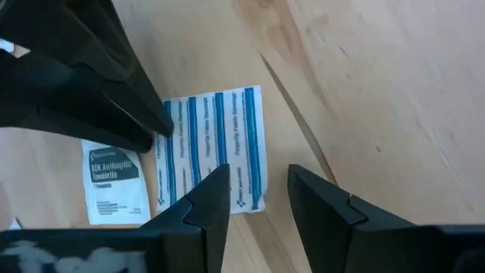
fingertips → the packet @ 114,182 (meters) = 0.095
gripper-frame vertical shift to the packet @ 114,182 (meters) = 0.022 down
